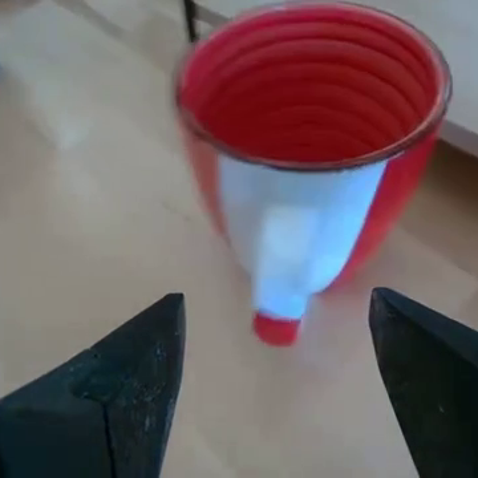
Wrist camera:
Operator: Ignoring left-right and up-down, how far ahead of the fingers along the approach axis is the red mug? Roughly is fine. Don't use digits.
Robot: Nine centimetres
Operator: Tell me the horizontal and vertical moves to align the end effector with the red mug. Roughly is fine. Don't use digits.
Robot: Two centimetres right, five centimetres up
